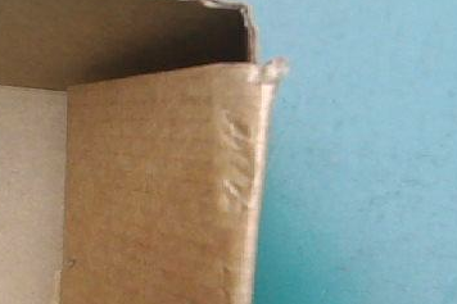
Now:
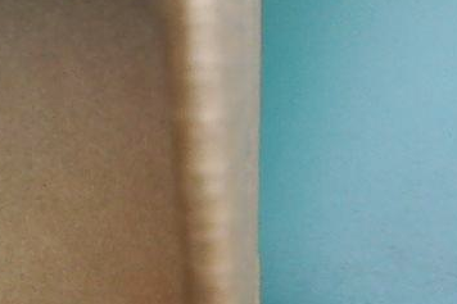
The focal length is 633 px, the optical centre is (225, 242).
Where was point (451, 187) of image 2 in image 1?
[394, 22]
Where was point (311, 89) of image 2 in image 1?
out of view
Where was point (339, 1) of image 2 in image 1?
out of view
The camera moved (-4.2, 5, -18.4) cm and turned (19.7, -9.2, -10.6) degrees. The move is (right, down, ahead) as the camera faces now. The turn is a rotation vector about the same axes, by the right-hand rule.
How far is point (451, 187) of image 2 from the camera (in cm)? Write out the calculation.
Same point in image 1: (394, 22)
Lens distortion: small
Without the rotation = (394, 22) rotated by (-19.7, 9.2, 10.6) degrees = (516, 285)
Parallax in y = 285 - 187 = 98 px
Pixels from centre = 285 - 242 = 43 px
Depth = (focal length · move down - pixels from centre · move ahead) / parallax = (633 · 5 - 43 · (-18.4)) / 98 = (3165 - (-791.2)) / 98 = 3956.2 / 98 = 40.4 cm
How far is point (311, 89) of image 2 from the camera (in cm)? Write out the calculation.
Same point in image 1: out of view, so can't triangulate
Depth ≈ 44.4 cm
